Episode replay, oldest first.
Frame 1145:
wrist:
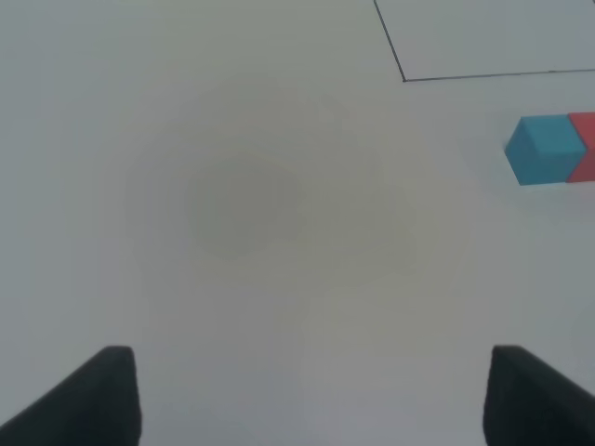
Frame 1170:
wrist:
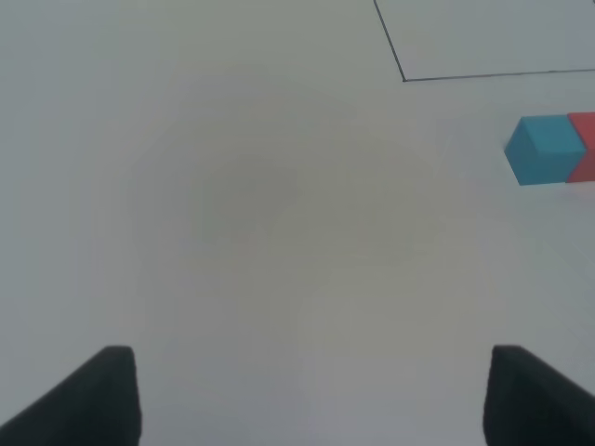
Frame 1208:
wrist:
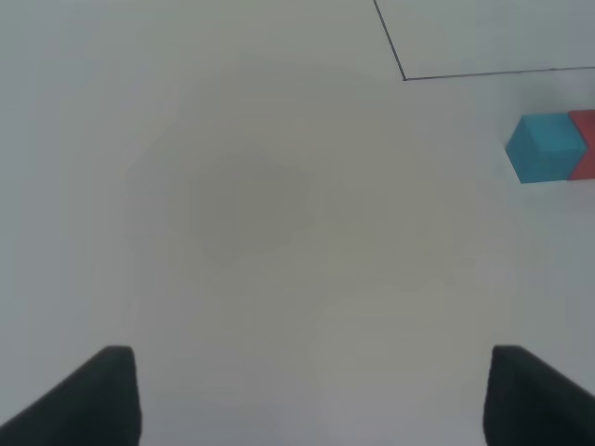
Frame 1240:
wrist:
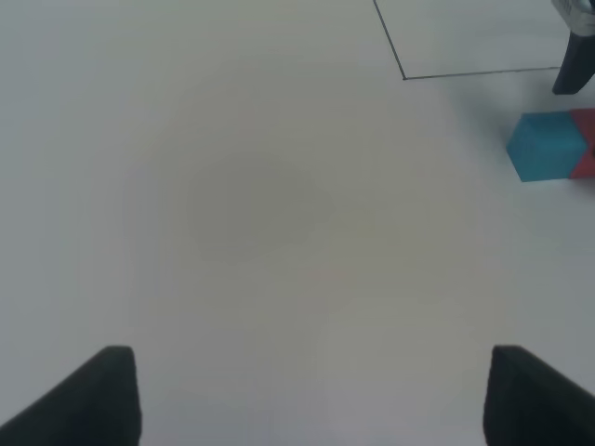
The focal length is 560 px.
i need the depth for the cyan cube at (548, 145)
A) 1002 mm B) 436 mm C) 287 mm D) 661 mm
B) 436 mm
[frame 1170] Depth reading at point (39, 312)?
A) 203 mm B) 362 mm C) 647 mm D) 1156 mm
B) 362 mm
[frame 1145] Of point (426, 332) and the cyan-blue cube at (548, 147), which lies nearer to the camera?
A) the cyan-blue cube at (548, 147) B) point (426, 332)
B) point (426, 332)
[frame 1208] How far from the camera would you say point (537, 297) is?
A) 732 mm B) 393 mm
B) 393 mm
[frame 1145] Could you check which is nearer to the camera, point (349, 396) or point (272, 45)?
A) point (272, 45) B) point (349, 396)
B) point (349, 396)
